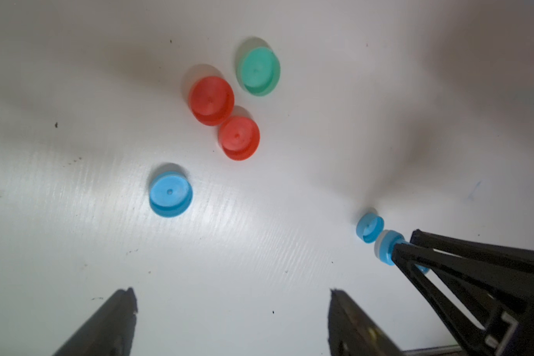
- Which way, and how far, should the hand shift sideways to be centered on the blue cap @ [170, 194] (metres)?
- My estimate is 0.037 m left.
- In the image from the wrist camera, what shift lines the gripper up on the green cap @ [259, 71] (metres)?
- 0.017 m right and 0.060 m up in the gripper's own frame.
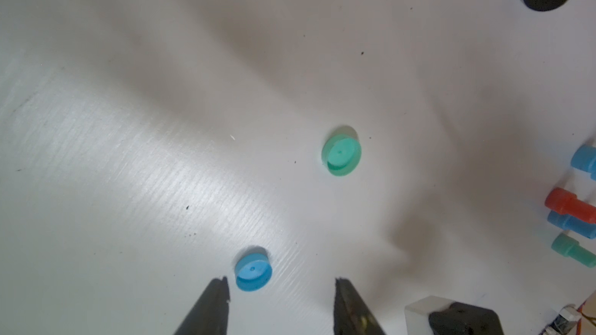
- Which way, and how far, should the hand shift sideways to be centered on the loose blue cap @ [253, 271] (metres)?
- My estimate is 0.020 m left.
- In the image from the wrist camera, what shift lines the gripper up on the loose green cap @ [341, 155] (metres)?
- 0.042 m right and 0.005 m up in the gripper's own frame.
